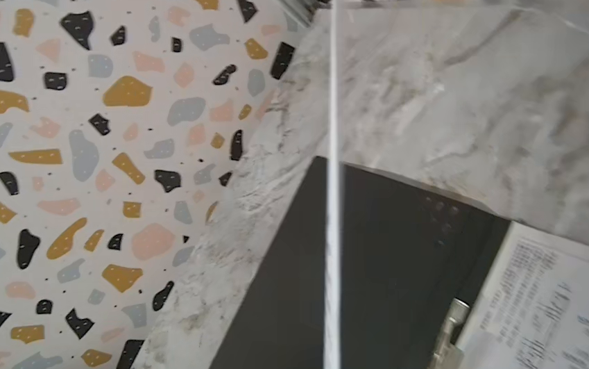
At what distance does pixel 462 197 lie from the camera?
0.385 metres

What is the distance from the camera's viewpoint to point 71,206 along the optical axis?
664 mm

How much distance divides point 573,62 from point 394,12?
0.252 meters

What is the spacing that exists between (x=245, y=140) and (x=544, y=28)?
0.477 meters

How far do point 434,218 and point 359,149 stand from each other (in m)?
0.141

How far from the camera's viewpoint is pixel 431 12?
51.4 centimetres

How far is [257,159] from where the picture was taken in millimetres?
654

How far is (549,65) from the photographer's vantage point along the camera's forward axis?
0.374 m

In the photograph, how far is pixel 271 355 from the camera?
47.3cm

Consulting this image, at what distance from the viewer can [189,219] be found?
74.8 cm

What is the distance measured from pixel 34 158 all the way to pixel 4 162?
3.2cm

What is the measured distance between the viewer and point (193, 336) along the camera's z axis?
0.597 metres

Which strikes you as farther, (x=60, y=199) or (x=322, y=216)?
(x=60, y=199)

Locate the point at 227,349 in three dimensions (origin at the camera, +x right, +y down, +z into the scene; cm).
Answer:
(-7.3, 17.6, 53.3)

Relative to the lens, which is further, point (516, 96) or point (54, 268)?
point (54, 268)

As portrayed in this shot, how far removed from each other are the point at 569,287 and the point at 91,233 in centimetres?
60.8

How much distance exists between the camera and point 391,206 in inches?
17.09

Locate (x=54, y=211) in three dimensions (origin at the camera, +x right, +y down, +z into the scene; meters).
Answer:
(-0.316, 0.036, 0.655)

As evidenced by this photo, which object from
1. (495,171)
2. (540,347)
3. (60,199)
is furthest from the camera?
(60,199)

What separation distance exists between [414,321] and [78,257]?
507 mm

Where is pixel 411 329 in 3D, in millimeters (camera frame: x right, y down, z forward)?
(95, 109, 364)

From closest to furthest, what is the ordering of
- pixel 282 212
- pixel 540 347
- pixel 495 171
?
pixel 540 347 → pixel 495 171 → pixel 282 212

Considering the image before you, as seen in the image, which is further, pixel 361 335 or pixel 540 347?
pixel 361 335
